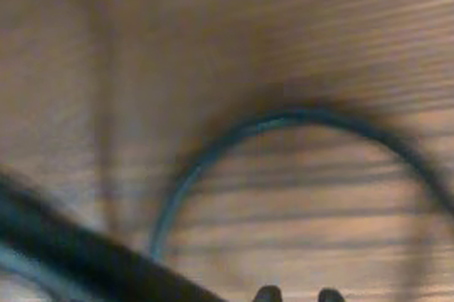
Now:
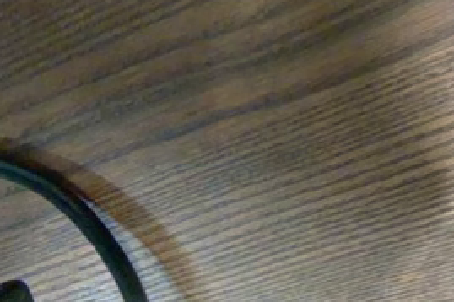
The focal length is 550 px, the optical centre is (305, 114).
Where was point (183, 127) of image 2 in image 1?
out of view
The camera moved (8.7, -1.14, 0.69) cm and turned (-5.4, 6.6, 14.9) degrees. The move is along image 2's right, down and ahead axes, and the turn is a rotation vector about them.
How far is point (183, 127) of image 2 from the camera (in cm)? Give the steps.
Match in image 1: out of view, so can't triangulate
Depth ≈ 14.2 cm
